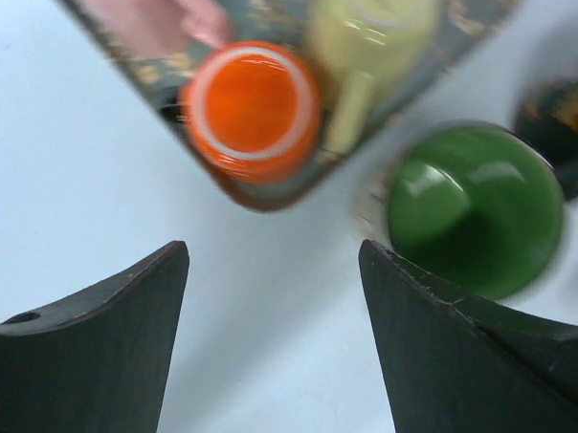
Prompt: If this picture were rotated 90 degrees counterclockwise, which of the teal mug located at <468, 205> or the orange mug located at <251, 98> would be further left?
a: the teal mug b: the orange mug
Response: b

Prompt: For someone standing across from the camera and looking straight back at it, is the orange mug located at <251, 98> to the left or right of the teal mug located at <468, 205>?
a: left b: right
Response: b

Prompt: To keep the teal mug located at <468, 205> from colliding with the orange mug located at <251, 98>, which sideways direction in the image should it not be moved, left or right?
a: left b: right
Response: a

